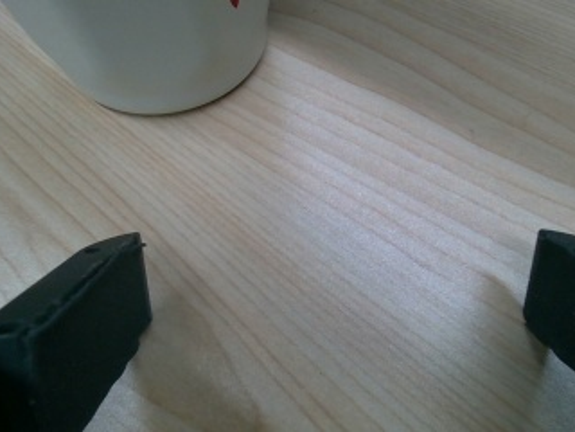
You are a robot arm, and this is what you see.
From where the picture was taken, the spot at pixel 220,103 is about 12.7 cm away.
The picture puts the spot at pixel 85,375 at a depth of 6.1 cm.
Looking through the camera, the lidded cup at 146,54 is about 10.2 cm away.
